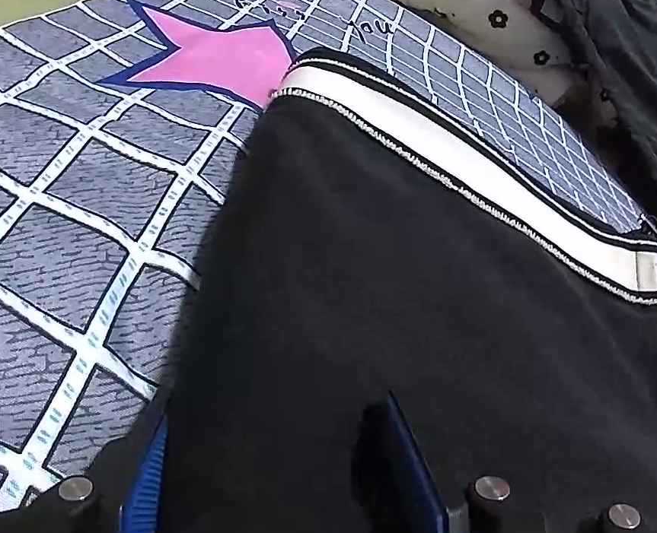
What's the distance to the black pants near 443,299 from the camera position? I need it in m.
0.155

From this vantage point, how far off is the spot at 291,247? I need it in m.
0.135

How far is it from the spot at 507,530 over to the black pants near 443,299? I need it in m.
0.098

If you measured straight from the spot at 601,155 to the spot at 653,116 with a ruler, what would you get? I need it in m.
0.103

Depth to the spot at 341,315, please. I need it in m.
0.128

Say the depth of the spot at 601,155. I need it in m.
0.578

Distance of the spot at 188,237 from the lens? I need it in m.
0.144

